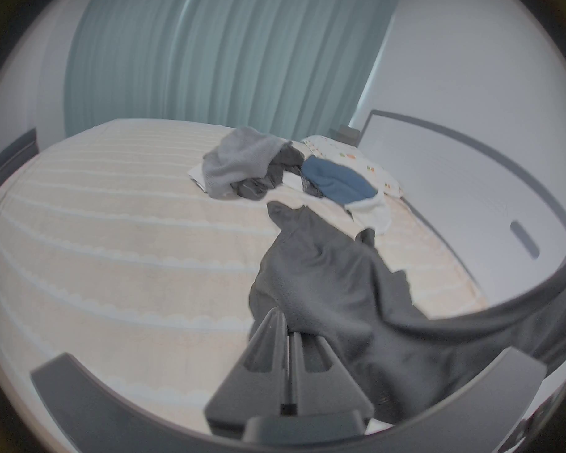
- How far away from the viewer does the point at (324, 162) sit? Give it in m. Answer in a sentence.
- From the lens, the point at (324, 162) is about 0.43 m away.
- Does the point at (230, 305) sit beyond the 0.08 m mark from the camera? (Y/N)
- Y
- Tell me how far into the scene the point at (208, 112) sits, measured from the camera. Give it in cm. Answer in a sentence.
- The point at (208, 112) sits 113 cm from the camera.
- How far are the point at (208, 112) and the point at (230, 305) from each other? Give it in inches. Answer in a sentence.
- The actual distance between the point at (208, 112) and the point at (230, 305) is close to 61 in.
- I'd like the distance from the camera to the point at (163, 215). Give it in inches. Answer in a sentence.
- The z-distance from the camera to the point at (163, 215) is 9 in.
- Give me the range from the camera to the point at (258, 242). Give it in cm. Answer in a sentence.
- The point at (258, 242) sits 25 cm from the camera.
